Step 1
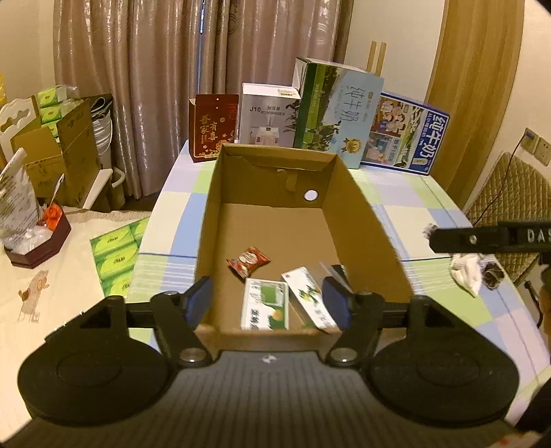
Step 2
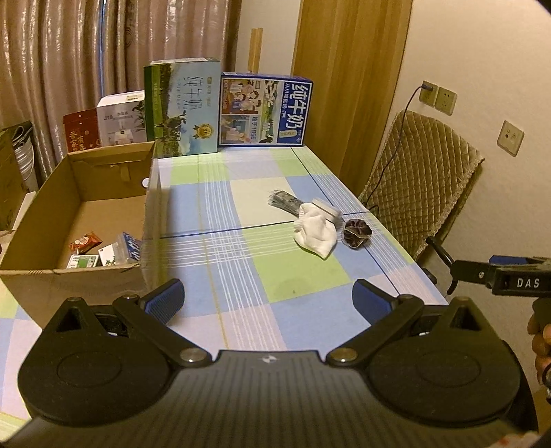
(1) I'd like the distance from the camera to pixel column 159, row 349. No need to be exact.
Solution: 61 mm
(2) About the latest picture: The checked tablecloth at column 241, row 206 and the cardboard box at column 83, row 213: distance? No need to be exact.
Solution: 361 mm
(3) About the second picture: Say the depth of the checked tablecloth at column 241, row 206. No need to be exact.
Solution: 547 mm
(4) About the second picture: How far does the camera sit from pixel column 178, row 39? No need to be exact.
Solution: 1149 mm
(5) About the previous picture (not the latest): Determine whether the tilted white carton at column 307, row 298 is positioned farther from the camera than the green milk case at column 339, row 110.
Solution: no
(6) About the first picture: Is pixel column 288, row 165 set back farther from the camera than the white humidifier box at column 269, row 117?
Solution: no
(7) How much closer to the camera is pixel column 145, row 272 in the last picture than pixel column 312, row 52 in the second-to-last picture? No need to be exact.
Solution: 1023 mm
